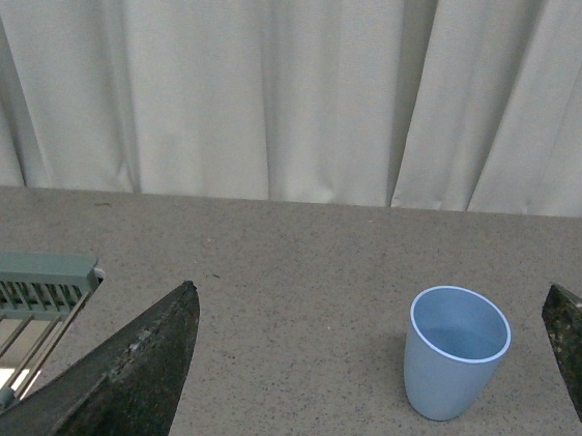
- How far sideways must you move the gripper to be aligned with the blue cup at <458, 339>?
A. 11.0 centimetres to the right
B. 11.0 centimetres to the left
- A
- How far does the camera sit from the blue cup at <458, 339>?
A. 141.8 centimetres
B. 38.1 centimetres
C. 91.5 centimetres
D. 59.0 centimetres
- B
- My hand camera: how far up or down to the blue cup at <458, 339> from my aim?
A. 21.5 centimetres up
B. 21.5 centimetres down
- B
